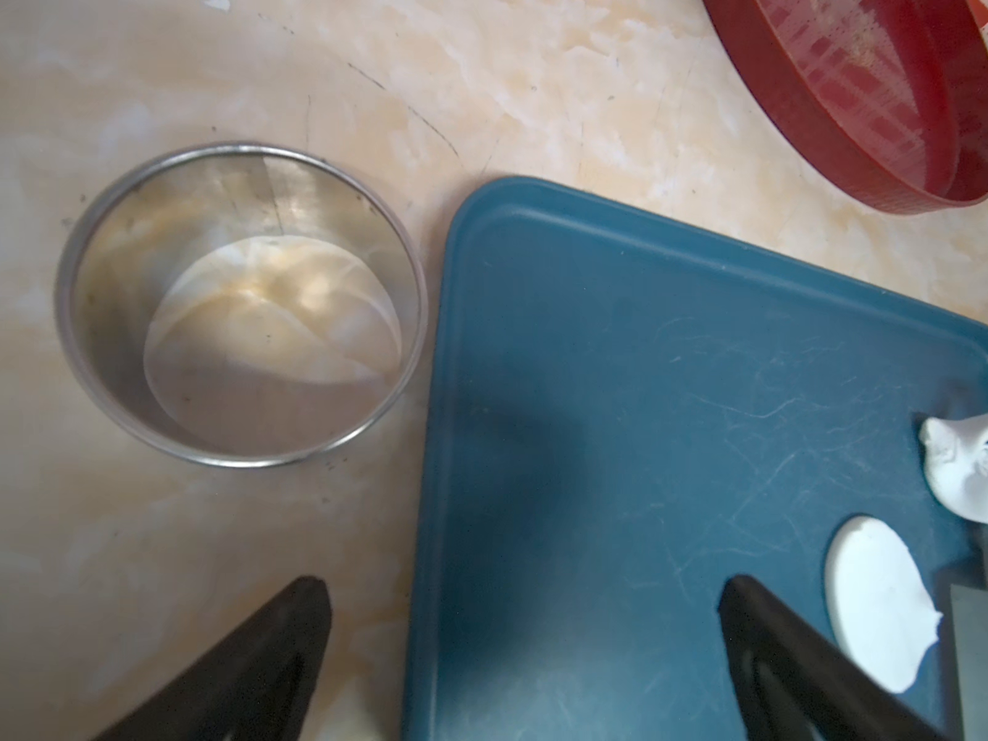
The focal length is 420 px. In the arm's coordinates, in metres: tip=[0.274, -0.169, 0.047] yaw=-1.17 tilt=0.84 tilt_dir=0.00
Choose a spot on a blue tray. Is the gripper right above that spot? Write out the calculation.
Blue tray: pixel (683, 394)
Spot straight below the gripper: (478, 578)
Offset right in the image ≈ 0.083 m
Offset up in the image ≈ 0.057 m
Image right, in the arm's axes = (cos(yaw), sin(yaw)) = (cos(-1.17), sin(-1.17)) = (0.390, -0.921)
Image up, in the arm's axes = (-sin(yaw), cos(yaw)) = (0.921, 0.390)
Move = offset right × image right + offset up × image up = 0.083 × (0.390, -0.921) + 0.057 × (0.921, 0.390) = (0.085, -0.054) m
Target = tip + move = (0.274, -0.169) + (0.085, -0.054) = (0.359, -0.223) m
Distance to move = √(0.085² + (-0.054)²) = 0.101 m
Lined up (within 0.02 m)? 0.101 ≥ 0.02, so no
